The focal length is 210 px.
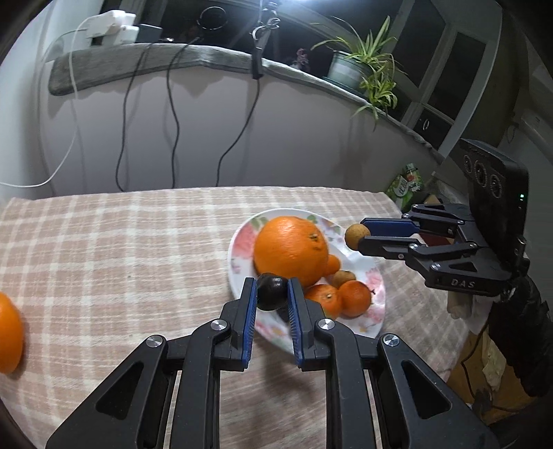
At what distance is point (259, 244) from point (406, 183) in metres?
0.827

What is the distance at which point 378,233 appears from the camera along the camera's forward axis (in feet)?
0.612

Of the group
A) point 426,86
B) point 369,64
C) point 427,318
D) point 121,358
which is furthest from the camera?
point 426,86

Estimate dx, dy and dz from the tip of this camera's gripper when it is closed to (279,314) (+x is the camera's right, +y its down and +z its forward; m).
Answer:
(0.007, 0.040, 0.048)

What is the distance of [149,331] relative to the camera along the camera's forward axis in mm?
139

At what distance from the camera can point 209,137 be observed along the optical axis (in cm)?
40.7

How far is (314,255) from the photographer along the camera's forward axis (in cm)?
17.8

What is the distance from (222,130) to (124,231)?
1.014 feet

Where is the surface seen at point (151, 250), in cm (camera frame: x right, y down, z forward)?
(-12.3, 2.1, 19.1)

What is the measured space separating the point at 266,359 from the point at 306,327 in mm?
106

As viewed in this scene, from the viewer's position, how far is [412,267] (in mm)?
140

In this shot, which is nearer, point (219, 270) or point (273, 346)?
point (273, 346)

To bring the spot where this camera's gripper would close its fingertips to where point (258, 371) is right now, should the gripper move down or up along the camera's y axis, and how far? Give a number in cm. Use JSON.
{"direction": "down", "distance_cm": 8.2}

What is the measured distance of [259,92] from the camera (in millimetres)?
368

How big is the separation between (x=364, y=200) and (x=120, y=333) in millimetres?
471

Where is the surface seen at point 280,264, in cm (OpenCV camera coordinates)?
(0.7, 2.8, 17.4)

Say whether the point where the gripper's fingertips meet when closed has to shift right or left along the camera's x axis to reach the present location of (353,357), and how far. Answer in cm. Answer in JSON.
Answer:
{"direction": "right", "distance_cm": 2.8}

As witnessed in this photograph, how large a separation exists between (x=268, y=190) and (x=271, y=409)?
0.291m

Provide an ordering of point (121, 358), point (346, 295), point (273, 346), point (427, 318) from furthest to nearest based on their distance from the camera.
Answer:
point (427, 318), point (346, 295), point (273, 346), point (121, 358)

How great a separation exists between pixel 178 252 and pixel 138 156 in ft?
0.989

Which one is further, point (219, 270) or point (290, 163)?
point (290, 163)

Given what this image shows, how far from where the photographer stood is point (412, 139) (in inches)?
25.22

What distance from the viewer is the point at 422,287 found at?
0.933ft

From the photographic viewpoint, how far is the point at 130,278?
16.2 cm

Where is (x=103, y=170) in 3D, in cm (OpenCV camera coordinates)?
(-36.5, -12.7, 33.8)

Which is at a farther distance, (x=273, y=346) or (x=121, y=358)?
(x=273, y=346)

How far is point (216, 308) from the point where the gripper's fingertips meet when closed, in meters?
0.077
